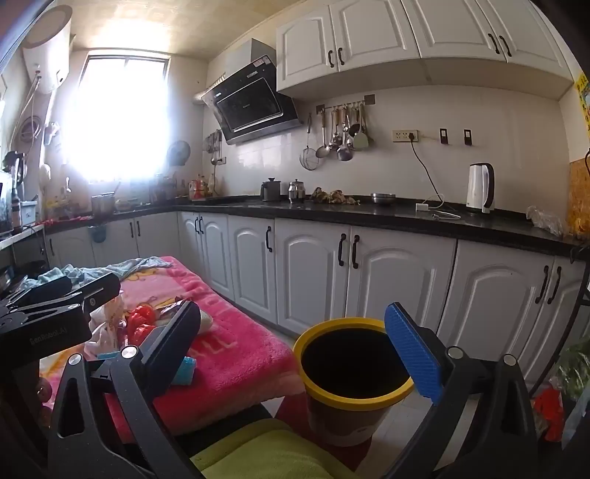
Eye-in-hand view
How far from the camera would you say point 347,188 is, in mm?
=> approximately 1373 millimetres
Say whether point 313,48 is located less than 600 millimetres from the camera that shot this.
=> no
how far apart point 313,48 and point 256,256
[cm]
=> approximately 127.2 centimetres
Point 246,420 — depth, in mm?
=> approximately 270 millimetres
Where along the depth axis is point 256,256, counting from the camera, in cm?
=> approximately 119.9 centimetres
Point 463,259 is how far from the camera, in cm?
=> approximately 55.6 centimetres
